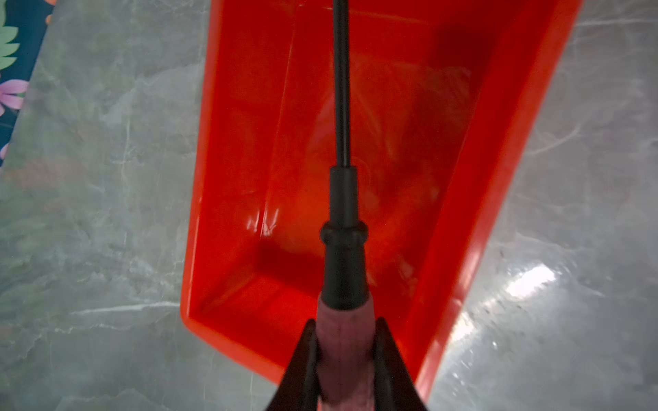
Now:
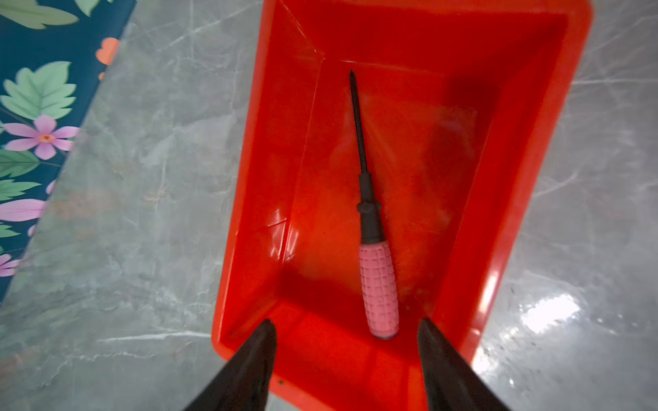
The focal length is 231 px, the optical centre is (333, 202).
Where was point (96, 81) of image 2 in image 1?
[44, 25]
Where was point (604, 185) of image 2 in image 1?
[606, 141]
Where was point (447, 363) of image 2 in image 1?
on the gripper
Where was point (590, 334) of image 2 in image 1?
[576, 296]
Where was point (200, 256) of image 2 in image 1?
[175, 223]
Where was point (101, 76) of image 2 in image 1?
[48, 19]
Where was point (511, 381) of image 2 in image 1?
[494, 343]
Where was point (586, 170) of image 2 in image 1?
[589, 124]
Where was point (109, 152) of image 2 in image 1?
[64, 109]
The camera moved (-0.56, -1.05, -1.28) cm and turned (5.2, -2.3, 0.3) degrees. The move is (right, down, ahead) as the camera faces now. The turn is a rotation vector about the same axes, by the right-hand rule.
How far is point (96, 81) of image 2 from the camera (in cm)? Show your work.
In image 1: (44, 25)
Lens distortion: small, but non-square pixels can throw off triangulation
Depth ≈ 25.7 cm
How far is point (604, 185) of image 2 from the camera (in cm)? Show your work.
In image 1: (606, 141)
Lens distortion: small
Without the rotation = (606, 141) rotated by (-5.2, 2.3, -0.3) degrees = (623, 159)
Parallax in y = 159 − 185 = -26 px
Pixels from centre = 159 − 202 = -43 px
Depth = (focal length × move down − pixels from centre × move ahead) / parallax = (231 × (-1.05) − (-43) × (-1.28)) / (-26) = (-242.55 − 55.04) / (-26) = -297.59 / (-26) = 11.4 cm
